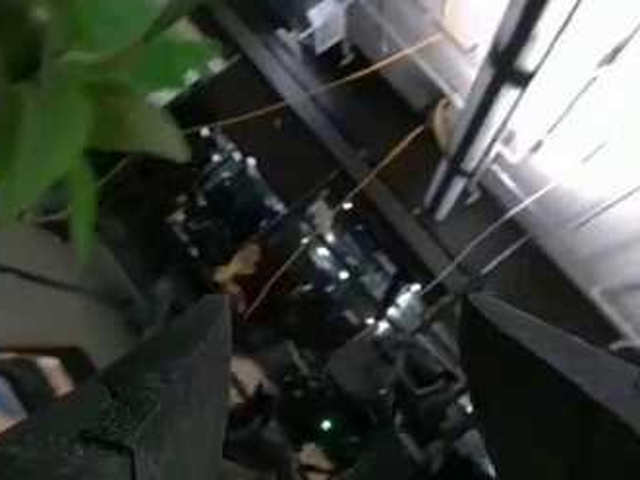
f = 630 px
Q1. how far is it the surface at [617, 457] to the surface at [358, 233]
Round it. Write numbers in words.
A1. Four hundred seventy centimetres

Q2. ok so the surface at [109, 395] and the surface at [358, 233], which one is further away from the camera in this shot
A2. The surface at [358, 233]

Q3. Judging by depth only, is the surface at [617, 457] nearer to the viewer than the surface at [271, 285]?
A3. Yep

